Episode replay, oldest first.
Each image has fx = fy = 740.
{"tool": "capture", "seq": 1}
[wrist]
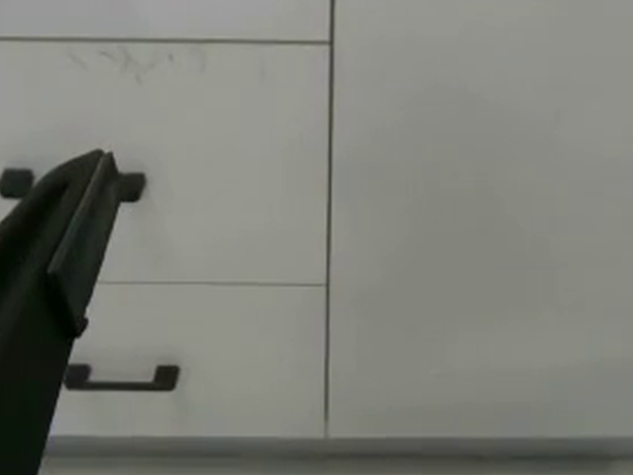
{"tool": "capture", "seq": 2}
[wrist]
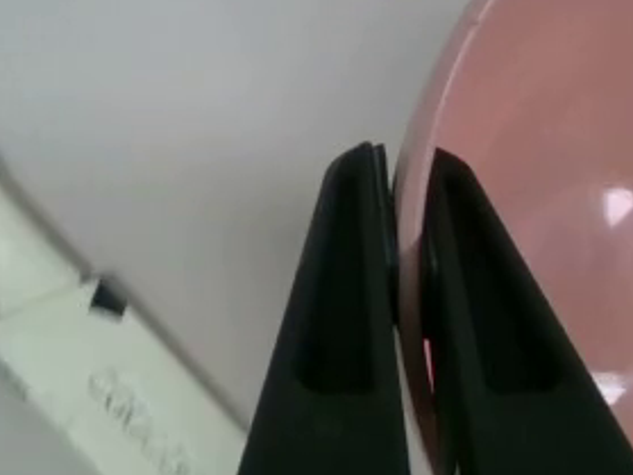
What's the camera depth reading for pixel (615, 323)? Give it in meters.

Pixel (615, 323) sits about 0.157 m away.

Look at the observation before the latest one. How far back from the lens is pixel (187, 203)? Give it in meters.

Roughly 0.569 m from the viewpoint.

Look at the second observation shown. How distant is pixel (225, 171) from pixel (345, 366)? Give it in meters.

The distance is about 0.206 m.

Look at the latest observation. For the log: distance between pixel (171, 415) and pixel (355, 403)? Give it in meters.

~0.192 m

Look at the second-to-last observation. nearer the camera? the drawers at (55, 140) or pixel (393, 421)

Pretty sure it's the drawers at (55, 140).

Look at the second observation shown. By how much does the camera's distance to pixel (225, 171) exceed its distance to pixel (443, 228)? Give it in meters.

Estimated 0.186 m.

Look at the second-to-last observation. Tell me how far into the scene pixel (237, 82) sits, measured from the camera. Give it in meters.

Somewhere near 0.502 m.

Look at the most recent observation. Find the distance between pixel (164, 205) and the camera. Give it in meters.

I'd say 0.280 m.

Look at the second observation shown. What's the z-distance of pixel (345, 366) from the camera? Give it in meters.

0.087 m from the camera.

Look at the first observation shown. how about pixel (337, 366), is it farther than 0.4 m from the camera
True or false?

True

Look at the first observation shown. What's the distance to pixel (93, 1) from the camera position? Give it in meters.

Roughly 0.470 m from the viewpoint.

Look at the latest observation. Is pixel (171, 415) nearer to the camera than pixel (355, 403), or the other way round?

Going with pixel (355, 403).

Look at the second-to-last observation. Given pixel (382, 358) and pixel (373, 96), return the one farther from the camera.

That would be pixel (382, 358).

